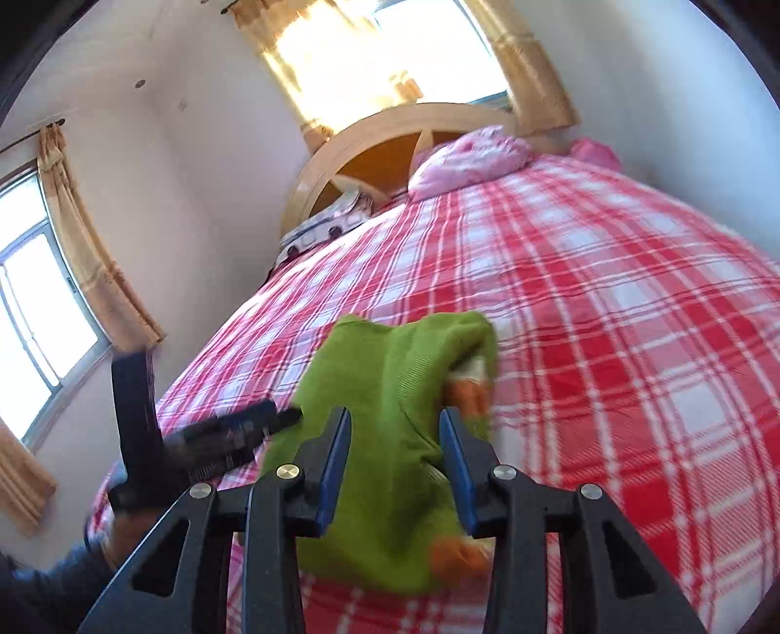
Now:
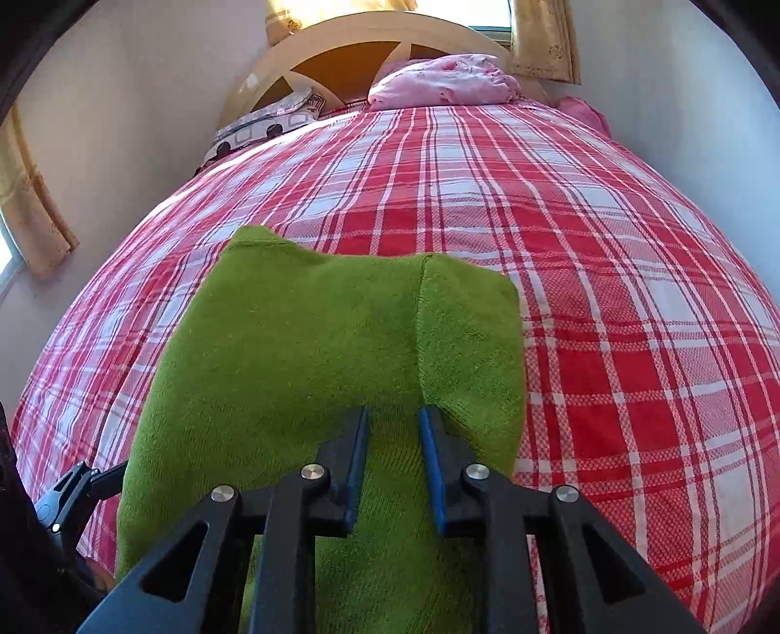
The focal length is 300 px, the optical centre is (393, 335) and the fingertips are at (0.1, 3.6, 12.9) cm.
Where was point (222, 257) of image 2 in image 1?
[330, 335]
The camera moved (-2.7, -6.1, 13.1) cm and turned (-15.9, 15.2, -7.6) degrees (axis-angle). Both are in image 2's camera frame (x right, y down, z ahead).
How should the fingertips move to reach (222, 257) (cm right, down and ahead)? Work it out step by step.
Same point in image 1: (330, 335)
Lens distortion: too large to triangulate
Depth by eye ≈ 18.9 cm
Right of the camera ≈ -12.5 cm
Down from the camera ≈ -5.7 cm
From the fingertips = (right, down, depth) - fingertips = (-12.5, -5.7, 18.9) - (0.1, 3.6, 12.9) = (-12.6, -9.3, 6.0) cm
Is that point where the fingertips would close? no
